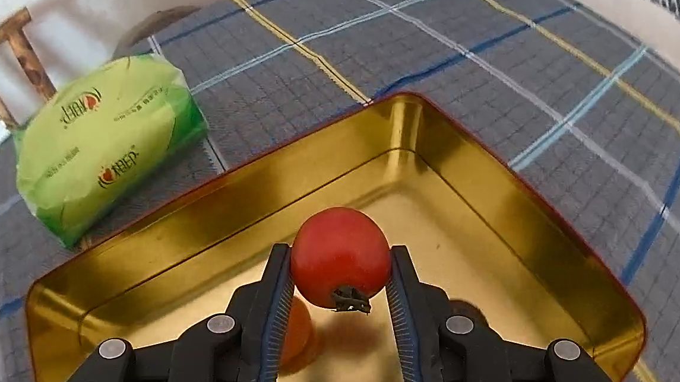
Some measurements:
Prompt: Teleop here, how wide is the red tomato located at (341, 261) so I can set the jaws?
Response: 0.030m

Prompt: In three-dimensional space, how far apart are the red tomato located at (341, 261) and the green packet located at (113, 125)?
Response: 0.180m

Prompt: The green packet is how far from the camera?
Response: 0.200m

